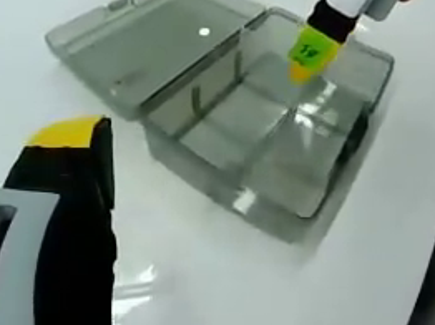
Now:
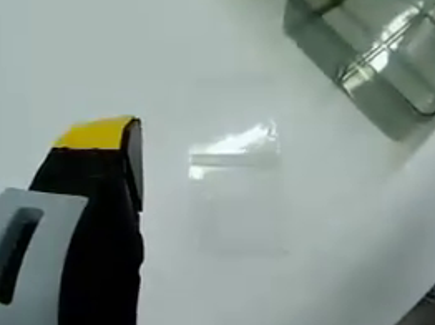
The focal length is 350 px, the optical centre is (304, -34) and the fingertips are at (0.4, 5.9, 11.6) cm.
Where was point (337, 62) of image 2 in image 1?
[208, 179]
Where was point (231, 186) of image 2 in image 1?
[141, 320]
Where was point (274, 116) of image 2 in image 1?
[156, 249]
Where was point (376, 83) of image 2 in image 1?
[255, 192]
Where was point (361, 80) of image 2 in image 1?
[240, 191]
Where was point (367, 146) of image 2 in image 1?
[263, 255]
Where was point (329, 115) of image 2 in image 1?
[213, 234]
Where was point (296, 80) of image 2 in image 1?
[171, 204]
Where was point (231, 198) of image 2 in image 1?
out of view
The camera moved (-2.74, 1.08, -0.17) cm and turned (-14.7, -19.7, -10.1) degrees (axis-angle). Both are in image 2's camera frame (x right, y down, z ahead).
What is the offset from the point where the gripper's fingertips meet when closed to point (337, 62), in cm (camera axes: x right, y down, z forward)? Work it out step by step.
Same point in image 1: (208, 179)
Lens distortion: too large to triangulate
Depth by eye ~ 19.5 cm
Right of the camera ~ 1.9 cm
Down from the camera ~ 5.5 cm
From the fingertips = (right, down, depth) - fingertips = (1.9, 5.5, 19.5) - (0.4, 5.9, 11.6) = (1.5, -0.4, 7.9) cm
Between the fingers? no
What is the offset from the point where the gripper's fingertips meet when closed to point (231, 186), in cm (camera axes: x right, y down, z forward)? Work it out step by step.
Same point in image 1: (141, 320)
Lens distortion: too large to triangulate
Depth by eye ~ 15.6 cm
Right of the camera ~ -3.9 cm
Down from the camera ~ 11.7 cm
From the fingertips = (right, down, depth) - fingertips = (-3.9, 11.7, 15.6) - (0.4, 5.9, 11.6) = (-4.3, 5.8, 4.0) cm
Between the fingers? no
